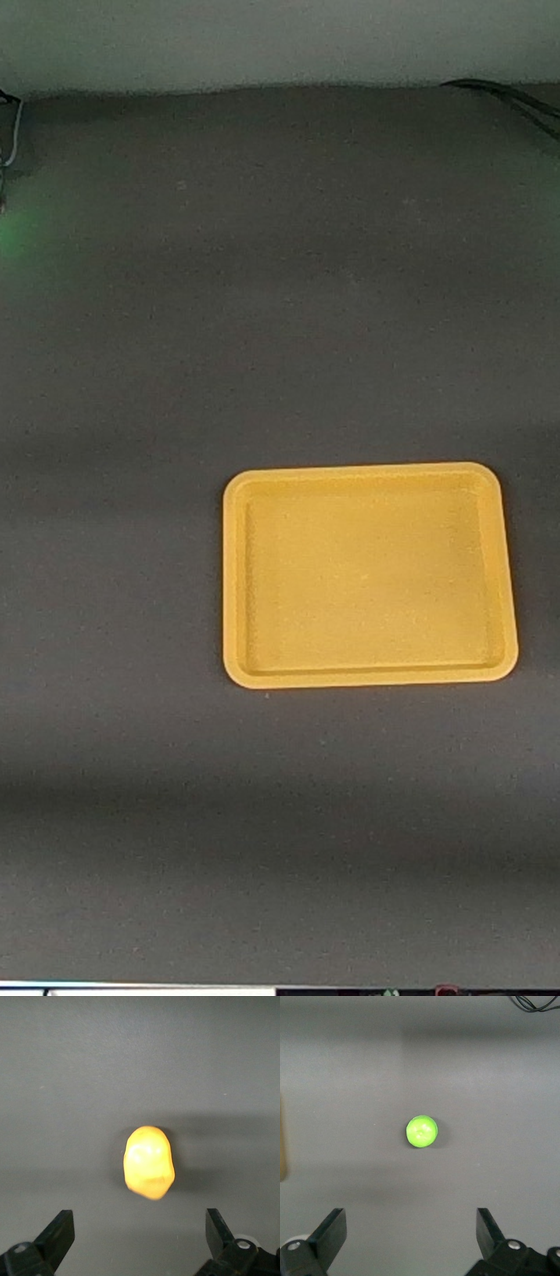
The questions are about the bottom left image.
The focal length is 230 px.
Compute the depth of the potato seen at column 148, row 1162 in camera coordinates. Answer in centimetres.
26.5 cm.

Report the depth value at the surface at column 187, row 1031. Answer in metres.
0.271 m.

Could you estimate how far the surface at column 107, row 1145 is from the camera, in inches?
12.3 in.

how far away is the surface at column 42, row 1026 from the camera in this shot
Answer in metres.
0.283 m.

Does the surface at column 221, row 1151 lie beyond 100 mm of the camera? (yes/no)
Yes.

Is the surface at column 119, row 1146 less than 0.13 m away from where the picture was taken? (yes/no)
No.

